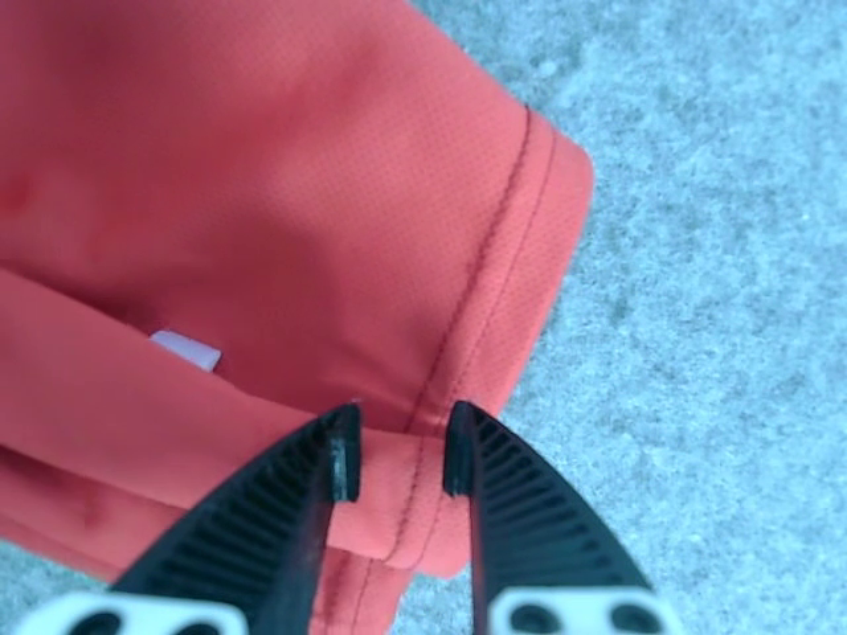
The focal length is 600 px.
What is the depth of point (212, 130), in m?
0.130
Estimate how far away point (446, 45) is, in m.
0.127
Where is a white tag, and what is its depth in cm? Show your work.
Position in the image: (187, 351)
Endpoints: (155, 332), (218, 363)
Apparent span = √((218 - 155)² + (363 - 332)²) = 70 px
Real span ≈ 1.7 cm
Distance = focal length · real span / apparent span = 600 · 1.7 / 70 = 14.6 cm
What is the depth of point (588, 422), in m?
0.156
